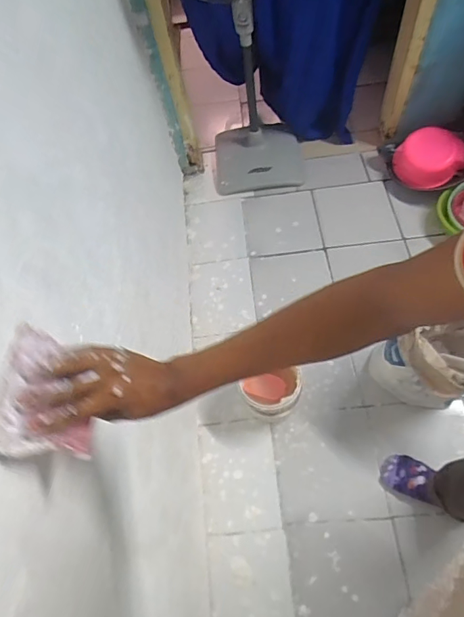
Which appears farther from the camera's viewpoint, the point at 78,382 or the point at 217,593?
the point at 217,593

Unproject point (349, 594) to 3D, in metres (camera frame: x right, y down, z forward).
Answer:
(0.292, 0.704, 1.214)

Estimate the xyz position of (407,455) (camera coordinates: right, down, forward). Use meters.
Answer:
(0.500, 0.411, 1.343)

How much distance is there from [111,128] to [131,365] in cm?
130.9

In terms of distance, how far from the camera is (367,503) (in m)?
1.28

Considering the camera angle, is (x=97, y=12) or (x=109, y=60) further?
(x=109, y=60)

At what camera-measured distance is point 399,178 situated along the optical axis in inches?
66.49

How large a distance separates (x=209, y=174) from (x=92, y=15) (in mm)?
756

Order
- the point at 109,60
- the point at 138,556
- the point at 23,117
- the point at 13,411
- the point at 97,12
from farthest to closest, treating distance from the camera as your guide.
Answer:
1. the point at 23,117
2. the point at 109,60
3. the point at 97,12
4. the point at 138,556
5. the point at 13,411

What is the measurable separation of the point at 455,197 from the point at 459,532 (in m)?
1.01

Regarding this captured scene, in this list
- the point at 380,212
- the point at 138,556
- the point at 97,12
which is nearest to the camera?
the point at 138,556

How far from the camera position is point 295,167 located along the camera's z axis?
1.76m

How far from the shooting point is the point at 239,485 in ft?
4.50

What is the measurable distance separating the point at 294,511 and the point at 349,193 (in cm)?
113.6

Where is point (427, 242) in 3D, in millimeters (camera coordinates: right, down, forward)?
(716, -252, 1613)

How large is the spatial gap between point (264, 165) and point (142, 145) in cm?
49.7

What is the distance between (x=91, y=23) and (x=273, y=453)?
1387mm

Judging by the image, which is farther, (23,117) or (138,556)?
(23,117)

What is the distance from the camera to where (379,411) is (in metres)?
1.37

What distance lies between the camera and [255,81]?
5.234ft

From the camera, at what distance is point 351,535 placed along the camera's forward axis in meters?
1.26

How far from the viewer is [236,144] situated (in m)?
1.78

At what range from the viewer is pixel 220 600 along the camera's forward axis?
1.24m
